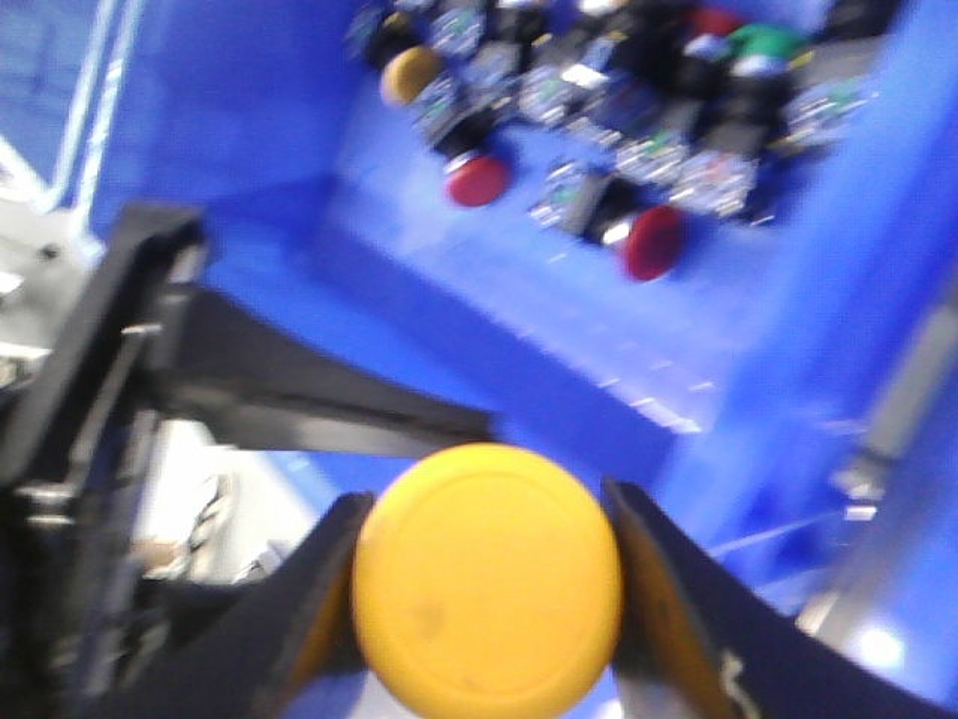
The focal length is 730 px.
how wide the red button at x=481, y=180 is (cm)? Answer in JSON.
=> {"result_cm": 3.6}
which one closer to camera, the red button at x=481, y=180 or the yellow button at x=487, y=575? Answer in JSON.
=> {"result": "yellow button"}
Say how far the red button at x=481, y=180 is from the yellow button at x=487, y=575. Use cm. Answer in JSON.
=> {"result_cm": 34.6}
